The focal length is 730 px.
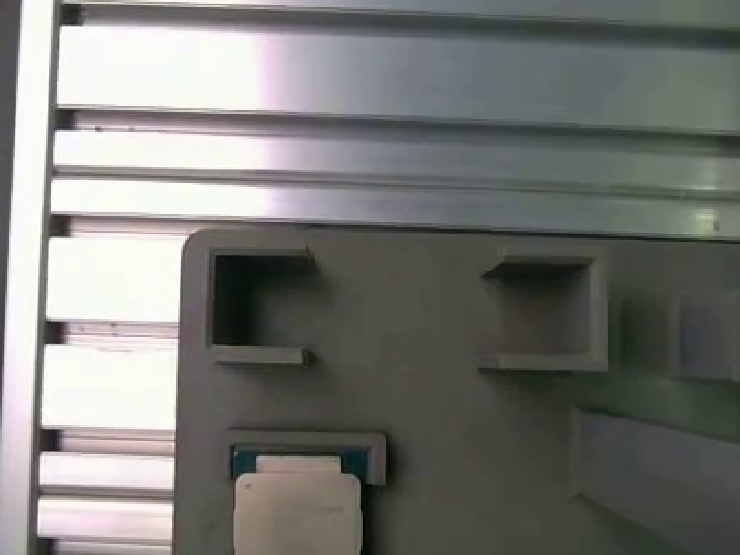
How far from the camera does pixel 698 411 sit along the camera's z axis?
0.265 meters

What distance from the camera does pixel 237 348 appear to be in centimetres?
22.2

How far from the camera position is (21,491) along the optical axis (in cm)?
25.9

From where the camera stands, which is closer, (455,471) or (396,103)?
(455,471)

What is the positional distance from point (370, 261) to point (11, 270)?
0.134 m

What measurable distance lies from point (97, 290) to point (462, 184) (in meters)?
0.142

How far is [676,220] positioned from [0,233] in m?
0.253

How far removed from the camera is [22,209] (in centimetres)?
26.9

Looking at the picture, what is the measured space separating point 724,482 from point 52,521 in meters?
0.226

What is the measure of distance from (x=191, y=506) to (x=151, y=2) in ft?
0.617

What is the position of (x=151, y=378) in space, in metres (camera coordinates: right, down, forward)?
(-0.082, 0.038, 0.266)

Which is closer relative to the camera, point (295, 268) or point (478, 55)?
point (295, 268)

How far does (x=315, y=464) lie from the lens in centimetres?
24.4

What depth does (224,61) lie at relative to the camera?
278 mm

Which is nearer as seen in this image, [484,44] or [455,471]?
[455,471]

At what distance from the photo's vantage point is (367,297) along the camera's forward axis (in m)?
0.264

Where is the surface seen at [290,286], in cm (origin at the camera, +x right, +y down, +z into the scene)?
(-2.9, 0.4, 26.4)

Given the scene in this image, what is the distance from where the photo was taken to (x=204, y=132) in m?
0.276

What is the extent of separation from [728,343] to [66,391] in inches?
9.02

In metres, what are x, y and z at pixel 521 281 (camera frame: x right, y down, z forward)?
(0.054, 0.002, 0.265)

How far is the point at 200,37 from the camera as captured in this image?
0.279 m
